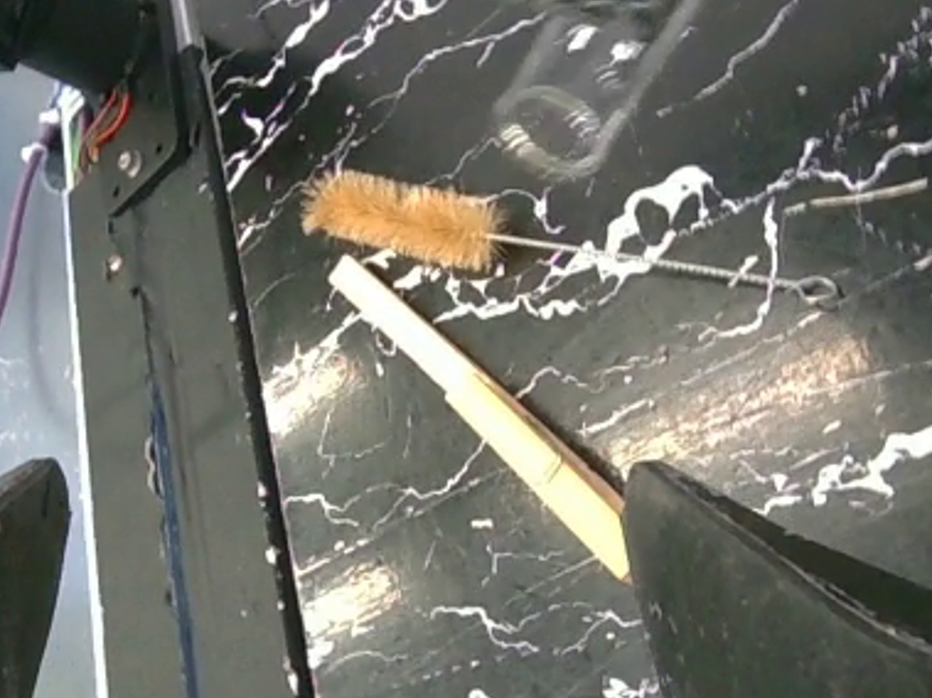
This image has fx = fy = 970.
(1) gripper to the brush located at 438,227: go left or go right?
Solution: Right.
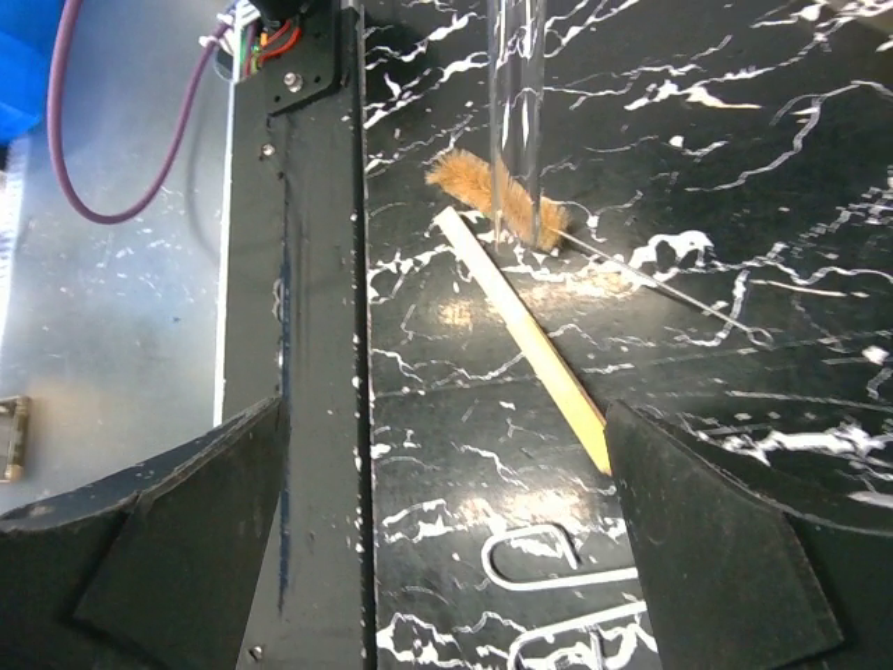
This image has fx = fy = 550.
(2) gripper to the pale wooden stick: go left or go right?
Solution: Right.
